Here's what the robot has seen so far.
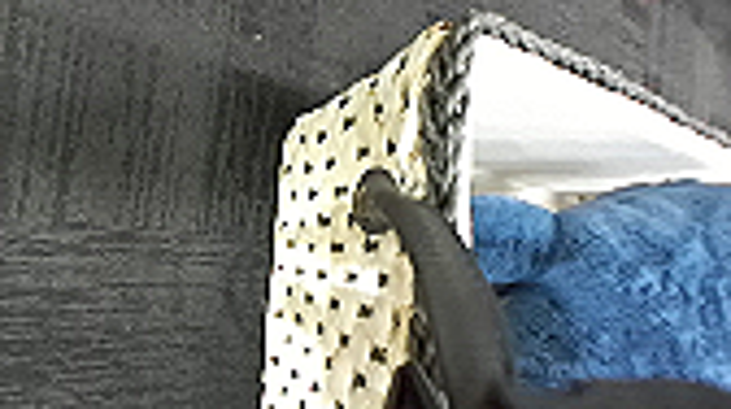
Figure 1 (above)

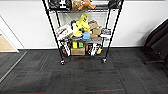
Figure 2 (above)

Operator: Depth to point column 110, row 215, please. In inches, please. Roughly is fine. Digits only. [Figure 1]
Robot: 13
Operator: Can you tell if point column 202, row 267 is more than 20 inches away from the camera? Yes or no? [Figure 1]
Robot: No
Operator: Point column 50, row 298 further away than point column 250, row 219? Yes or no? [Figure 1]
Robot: No
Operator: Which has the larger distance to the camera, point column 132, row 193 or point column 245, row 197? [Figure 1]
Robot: point column 245, row 197
